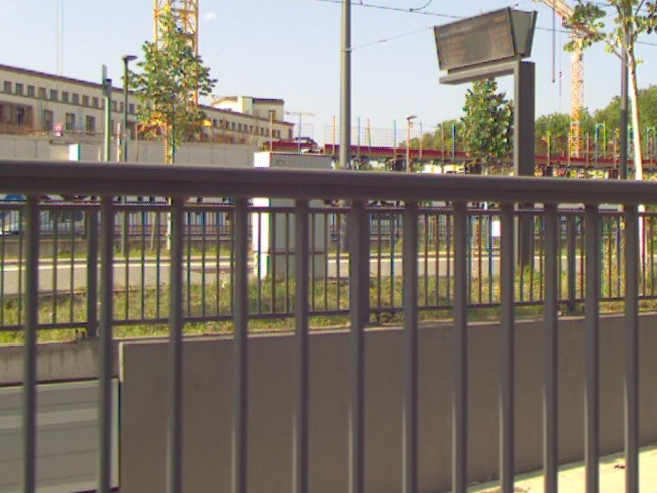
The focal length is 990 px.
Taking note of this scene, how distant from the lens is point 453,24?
44.3ft

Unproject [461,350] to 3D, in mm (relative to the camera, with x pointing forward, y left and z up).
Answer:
(9050, -1212, -897)

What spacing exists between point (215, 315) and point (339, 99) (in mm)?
19990

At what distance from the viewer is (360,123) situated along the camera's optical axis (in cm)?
5150

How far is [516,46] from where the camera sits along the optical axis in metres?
12.8

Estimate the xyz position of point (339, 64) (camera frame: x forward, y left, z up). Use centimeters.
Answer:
(2779, -31, 493)

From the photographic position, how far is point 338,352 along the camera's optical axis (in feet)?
27.7

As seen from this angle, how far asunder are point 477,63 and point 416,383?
5.69m

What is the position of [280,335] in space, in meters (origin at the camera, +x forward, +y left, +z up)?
(8.14, 0.39, -0.70)

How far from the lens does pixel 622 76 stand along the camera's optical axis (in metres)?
12.2

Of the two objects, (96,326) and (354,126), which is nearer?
(96,326)

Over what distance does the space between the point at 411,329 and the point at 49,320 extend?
3.05 metres

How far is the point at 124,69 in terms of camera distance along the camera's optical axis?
2486 cm

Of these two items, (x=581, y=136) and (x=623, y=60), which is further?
(x=581, y=136)

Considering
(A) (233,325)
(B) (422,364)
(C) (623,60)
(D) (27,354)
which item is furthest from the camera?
(C) (623,60)

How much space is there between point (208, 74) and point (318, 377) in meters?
18.4

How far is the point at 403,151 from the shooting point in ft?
177

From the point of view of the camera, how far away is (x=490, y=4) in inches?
503

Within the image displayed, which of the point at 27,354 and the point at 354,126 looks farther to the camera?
the point at 354,126

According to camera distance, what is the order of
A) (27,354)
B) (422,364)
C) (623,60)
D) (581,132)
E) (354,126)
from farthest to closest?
1. (581,132)
2. (354,126)
3. (623,60)
4. (422,364)
5. (27,354)

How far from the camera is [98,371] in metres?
7.49

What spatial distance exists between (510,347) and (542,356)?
41 centimetres

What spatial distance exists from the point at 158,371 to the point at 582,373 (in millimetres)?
4461
